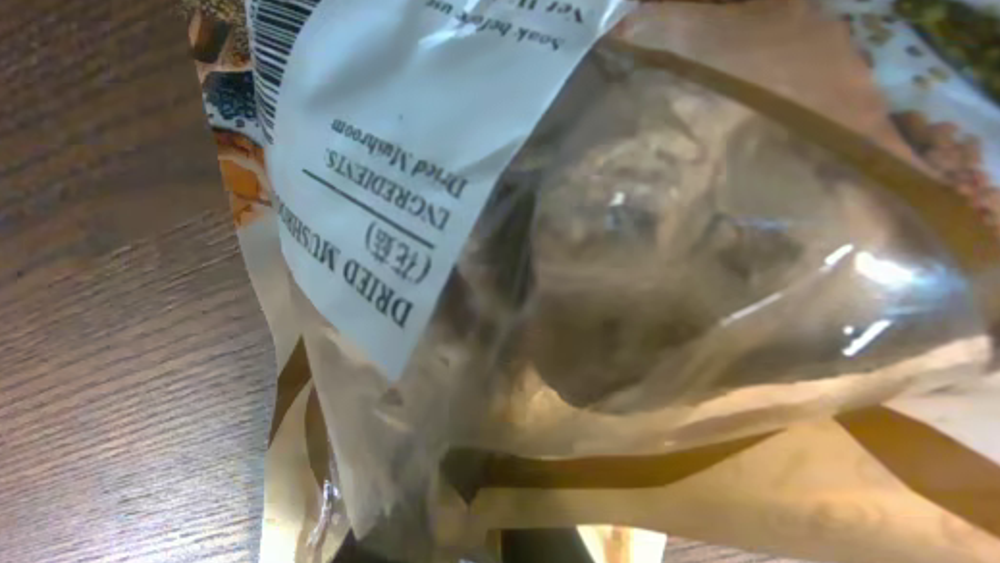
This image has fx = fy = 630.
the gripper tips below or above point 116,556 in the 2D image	above
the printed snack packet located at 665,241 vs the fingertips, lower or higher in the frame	higher
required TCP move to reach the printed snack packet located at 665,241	0.02 metres to the right, then 0.04 metres up, then 0.00 metres back
